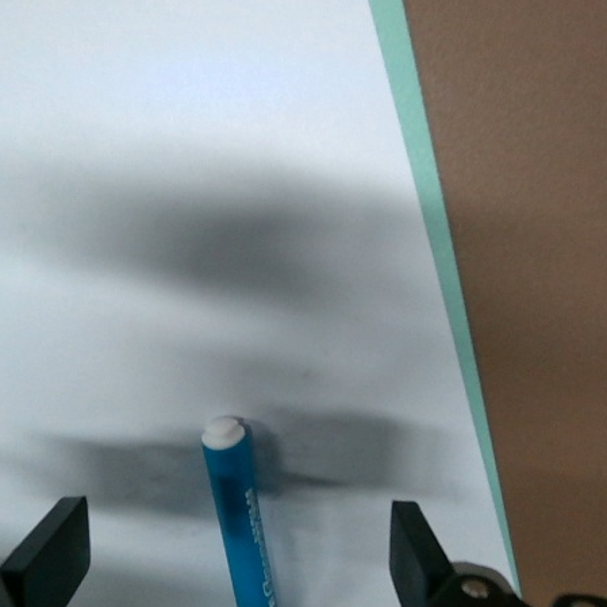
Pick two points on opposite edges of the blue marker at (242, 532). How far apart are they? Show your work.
Physical size ~ 1.5 cm
Endpoints: (222, 536), (262, 529)
Apparent size = sqrt((262 - 222)**2 + (536 - 529)**2) = 41 px
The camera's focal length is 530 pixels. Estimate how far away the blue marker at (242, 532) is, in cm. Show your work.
Distance = focal length * physical size / apparent size = 530 * 1.5 / 41 = 19.4 cm
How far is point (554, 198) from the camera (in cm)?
17.0
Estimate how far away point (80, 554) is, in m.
0.143
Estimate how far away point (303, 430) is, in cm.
19.0
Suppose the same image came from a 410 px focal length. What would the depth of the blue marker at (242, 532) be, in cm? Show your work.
Distance = focal length * physical size / apparent size = 410 * 1.5 / 41 = 15.0 cm
